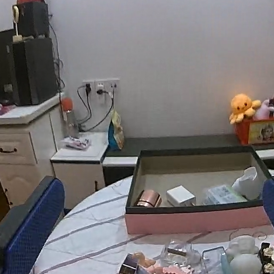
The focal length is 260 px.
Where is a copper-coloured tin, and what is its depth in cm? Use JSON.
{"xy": [148, 199], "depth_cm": 43.1}
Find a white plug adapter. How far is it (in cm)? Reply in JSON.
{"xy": [181, 195], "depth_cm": 46.7}
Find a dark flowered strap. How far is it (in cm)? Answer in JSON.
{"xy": [266, 269], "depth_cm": 27.9}
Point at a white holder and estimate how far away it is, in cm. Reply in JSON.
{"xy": [247, 178], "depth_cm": 46.0}
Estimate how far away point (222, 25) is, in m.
1.45
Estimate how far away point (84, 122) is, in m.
1.61
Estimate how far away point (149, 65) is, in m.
1.52
